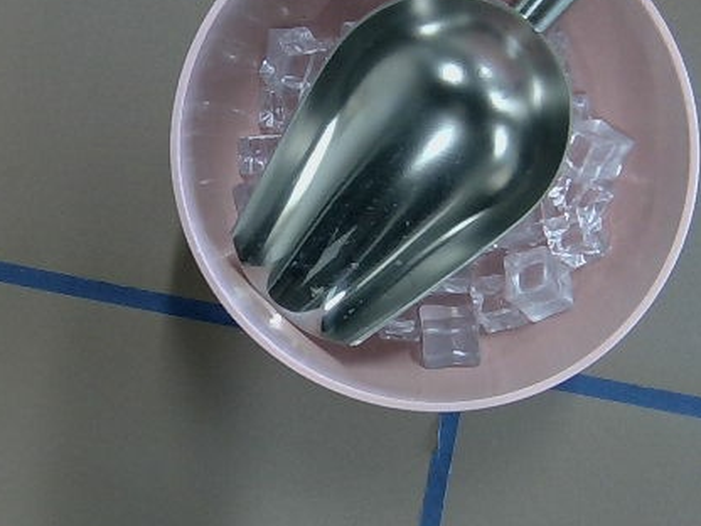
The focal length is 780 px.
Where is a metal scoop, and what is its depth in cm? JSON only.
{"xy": [412, 169], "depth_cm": 30.9}
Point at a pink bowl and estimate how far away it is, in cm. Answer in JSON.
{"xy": [245, 17], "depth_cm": 32.1}
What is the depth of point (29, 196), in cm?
39.2
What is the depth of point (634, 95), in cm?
32.6
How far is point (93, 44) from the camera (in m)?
0.395
